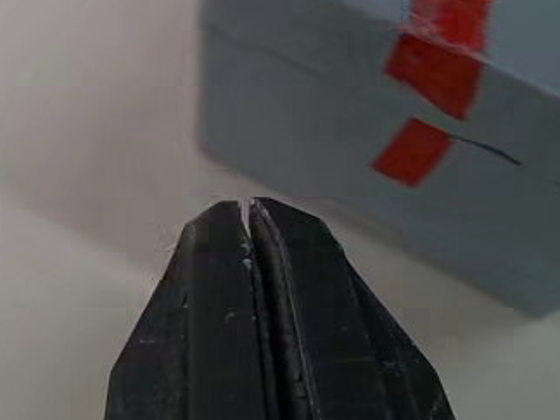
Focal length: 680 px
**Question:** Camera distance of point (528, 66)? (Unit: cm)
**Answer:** 8

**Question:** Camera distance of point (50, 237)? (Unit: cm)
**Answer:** 12

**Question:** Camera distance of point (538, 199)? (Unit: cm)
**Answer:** 10

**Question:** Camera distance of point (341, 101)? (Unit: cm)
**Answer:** 10

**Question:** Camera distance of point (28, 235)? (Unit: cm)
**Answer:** 12

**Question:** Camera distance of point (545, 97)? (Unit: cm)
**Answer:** 9

